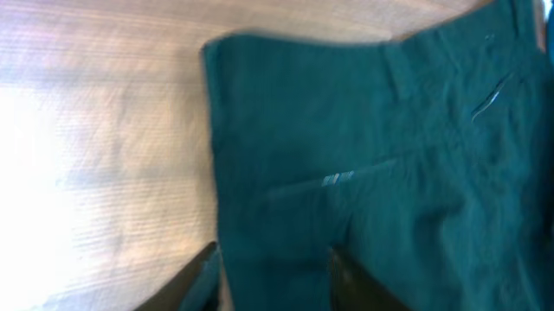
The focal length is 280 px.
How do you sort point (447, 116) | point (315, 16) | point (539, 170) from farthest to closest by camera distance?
point (539, 170), point (447, 116), point (315, 16)

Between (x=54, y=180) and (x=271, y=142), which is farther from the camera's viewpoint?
(x=271, y=142)

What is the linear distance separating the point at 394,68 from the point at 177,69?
0.568ft

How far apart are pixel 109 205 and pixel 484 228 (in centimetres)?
29.3

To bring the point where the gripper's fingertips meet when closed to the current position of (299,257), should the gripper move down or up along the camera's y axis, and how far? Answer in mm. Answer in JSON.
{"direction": "down", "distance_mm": 30}

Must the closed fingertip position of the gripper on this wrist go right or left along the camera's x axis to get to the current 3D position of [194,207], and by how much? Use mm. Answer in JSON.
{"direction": "left", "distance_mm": 48}

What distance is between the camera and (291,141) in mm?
182

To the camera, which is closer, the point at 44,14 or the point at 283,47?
the point at 44,14

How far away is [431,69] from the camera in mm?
254

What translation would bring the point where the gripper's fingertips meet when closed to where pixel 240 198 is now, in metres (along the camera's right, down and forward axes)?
(-0.021, -0.009, 0.071)

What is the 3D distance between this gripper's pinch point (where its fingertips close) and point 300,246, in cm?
8.6

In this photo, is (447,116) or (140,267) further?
(447,116)

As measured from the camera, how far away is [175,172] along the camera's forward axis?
16.2cm

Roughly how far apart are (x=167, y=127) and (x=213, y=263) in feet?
0.35

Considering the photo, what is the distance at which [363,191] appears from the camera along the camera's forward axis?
0.20 m

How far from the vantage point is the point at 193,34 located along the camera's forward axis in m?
0.18

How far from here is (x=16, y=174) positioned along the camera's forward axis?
0.13 meters

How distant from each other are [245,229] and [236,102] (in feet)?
0.25

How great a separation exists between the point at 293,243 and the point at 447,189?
0.500ft

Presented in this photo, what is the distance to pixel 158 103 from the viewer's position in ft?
0.53

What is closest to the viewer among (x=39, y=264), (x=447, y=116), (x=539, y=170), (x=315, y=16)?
(x=39, y=264)

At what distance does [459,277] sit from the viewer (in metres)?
0.22

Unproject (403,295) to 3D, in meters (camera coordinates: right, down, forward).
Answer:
(0.091, 0.101, 0.200)

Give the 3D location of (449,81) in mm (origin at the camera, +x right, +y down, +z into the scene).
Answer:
(163, -71, 264)

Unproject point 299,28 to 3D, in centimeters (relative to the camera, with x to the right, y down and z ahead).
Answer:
(1.6, -9.7, 21.3)

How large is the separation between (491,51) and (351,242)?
0.28 meters

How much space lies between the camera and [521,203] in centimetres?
27.8
